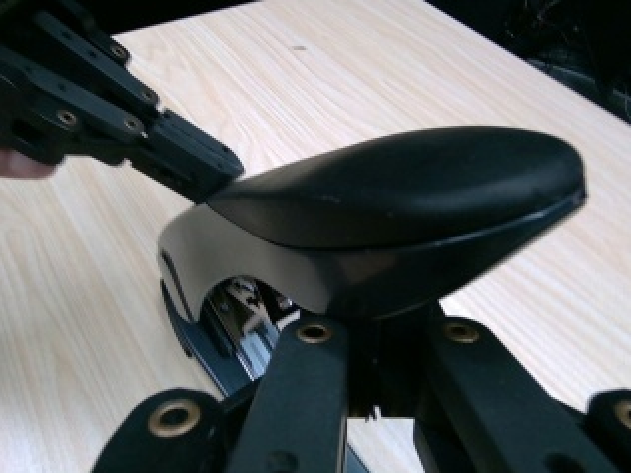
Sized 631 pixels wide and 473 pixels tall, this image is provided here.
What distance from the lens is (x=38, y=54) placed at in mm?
158

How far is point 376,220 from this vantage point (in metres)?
0.07

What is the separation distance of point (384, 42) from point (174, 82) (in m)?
0.24

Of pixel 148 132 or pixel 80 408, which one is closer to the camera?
pixel 148 132

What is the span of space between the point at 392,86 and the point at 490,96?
103 millimetres

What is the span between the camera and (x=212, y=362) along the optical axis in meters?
0.24

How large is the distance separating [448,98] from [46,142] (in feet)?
1.25

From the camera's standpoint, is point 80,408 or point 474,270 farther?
point 80,408

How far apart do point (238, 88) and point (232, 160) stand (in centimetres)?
25.2

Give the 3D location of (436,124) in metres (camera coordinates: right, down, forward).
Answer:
(0.114, -0.105, 0.407)

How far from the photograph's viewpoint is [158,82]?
0.41m

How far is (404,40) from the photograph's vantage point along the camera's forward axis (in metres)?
0.50

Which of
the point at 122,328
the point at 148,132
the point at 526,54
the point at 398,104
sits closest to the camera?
the point at 148,132

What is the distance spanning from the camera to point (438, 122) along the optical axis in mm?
409

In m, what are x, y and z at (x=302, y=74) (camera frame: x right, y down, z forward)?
(-0.013, -0.163, 0.437)

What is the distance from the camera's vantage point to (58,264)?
281 mm

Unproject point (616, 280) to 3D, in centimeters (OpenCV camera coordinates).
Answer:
(22.1, 3.2, 31.4)

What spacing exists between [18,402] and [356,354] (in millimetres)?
230

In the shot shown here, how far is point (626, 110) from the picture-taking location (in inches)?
61.48

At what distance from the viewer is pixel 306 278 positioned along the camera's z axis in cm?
8.3

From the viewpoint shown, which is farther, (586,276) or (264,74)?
(264,74)

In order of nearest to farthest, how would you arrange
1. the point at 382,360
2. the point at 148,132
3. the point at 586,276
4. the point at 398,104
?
the point at 382,360 < the point at 148,132 < the point at 586,276 < the point at 398,104

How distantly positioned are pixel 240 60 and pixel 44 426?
35.8 centimetres
